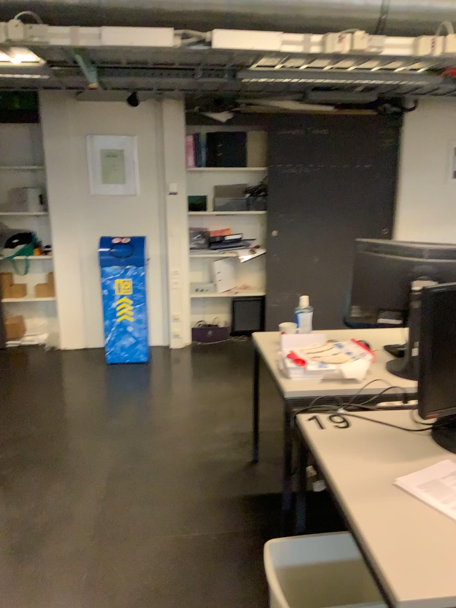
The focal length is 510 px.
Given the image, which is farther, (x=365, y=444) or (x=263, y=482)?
(x=263, y=482)

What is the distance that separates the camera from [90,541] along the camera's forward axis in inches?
85.1

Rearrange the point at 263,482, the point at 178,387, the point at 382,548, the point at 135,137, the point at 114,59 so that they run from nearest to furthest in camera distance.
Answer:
the point at 382,548
the point at 263,482
the point at 114,59
the point at 178,387
the point at 135,137

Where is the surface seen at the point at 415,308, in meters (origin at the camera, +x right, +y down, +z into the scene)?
(0.57, 0.02, 1.55)

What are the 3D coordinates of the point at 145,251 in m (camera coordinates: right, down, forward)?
(-0.75, -0.45, 4.51)

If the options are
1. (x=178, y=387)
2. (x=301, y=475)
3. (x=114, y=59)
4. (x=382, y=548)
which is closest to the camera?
(x=382, y=548)

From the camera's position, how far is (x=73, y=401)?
3578 millimetres

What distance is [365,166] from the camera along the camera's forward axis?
475 cm

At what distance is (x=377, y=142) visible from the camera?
4719 mm

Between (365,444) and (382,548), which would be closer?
(382,548)

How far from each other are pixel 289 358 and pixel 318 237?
2.91m

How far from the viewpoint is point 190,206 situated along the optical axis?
15.9ft

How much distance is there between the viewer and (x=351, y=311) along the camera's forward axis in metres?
2.25

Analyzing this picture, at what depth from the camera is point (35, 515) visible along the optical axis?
233 cm

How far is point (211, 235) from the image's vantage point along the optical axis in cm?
483

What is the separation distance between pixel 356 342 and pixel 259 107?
271cm

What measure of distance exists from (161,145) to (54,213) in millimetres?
1118

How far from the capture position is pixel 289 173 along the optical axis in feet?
15.3

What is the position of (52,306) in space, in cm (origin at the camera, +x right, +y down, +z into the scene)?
(-164, 4, 470)

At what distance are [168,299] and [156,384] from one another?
1027 millimetres

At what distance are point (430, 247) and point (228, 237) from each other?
290 cm

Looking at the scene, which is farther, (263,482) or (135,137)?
(135,137)

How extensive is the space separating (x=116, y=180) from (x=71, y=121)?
61cm
